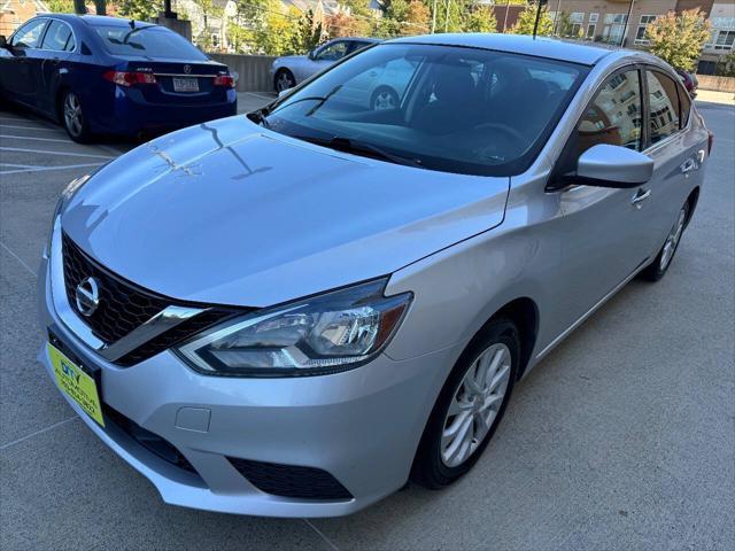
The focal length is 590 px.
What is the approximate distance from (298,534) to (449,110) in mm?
1881

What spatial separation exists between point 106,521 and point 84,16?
6.70 meters

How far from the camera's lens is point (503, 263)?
2.01m

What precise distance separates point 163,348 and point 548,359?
2282mm

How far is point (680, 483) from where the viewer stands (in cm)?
242

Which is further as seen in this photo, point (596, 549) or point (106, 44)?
point (106, 44)

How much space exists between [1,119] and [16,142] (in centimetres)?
169

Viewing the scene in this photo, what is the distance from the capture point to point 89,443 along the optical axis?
2.34m

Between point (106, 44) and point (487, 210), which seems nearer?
point (487, 210)

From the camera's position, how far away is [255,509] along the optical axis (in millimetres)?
1695

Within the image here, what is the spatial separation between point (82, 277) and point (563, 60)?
90.1 inches

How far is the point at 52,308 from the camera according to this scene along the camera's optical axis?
6.66ft

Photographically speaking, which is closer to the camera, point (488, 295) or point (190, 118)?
point (488, 295)

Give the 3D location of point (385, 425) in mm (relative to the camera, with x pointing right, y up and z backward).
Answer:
(51, -431, -1693)

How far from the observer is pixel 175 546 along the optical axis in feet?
6.34

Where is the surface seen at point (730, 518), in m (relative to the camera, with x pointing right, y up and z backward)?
(1.39, -0.93, -2.26)

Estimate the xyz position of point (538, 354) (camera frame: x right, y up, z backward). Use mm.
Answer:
(753, -347, -2602)

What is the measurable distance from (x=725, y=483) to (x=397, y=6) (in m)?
71.2

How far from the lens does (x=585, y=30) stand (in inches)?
2303

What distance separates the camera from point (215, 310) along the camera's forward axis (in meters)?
1.62

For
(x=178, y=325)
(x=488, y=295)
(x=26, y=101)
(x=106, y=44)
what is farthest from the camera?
(x=26, y=101)

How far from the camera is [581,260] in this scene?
8.52ft

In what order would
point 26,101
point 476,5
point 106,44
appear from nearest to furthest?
point 106,44 < point 26,101 < point 476,5
